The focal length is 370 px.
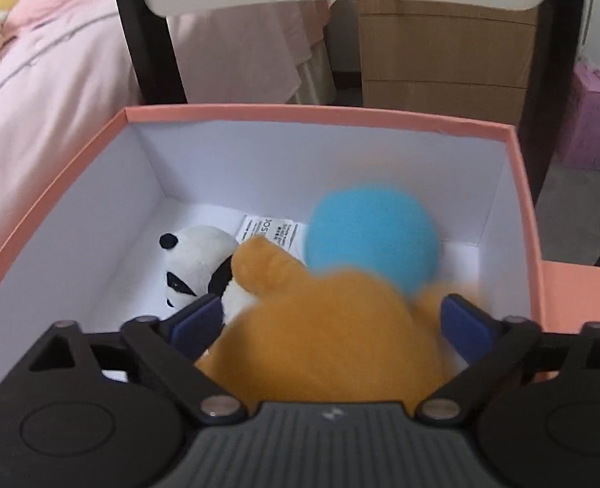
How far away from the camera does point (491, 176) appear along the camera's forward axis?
0.702ft

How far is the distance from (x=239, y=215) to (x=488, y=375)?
28.8cm

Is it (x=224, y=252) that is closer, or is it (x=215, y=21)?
(x=224, y=252)

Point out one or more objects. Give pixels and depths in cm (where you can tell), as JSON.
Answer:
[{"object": "orange plush", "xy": [331, 328]}, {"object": "small panda plush", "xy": [195, 260], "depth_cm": 23.8}, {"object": "cardboard box", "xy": [407, 152], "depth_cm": 22.4}, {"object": "pink box", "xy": [65, 192], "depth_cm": 23.8}]

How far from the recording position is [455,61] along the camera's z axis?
0.595m

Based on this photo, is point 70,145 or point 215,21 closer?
point 70,145

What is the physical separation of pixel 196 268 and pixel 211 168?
102 mm

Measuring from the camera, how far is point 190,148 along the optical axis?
0.964 ft

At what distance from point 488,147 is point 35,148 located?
0.315 metres

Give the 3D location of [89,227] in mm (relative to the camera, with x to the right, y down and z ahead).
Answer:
(-170, -10, 268)

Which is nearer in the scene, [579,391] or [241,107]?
[579,391]

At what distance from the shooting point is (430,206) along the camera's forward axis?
0.247 meters

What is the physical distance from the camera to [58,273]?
0.243 meters

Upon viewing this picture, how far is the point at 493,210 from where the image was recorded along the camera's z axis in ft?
0.733

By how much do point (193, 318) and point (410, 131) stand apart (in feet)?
0.552

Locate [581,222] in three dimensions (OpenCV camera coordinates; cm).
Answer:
(69.6, -3.7, 73.9)

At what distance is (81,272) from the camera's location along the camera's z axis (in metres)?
0.267

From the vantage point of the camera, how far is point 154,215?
0.343 metres
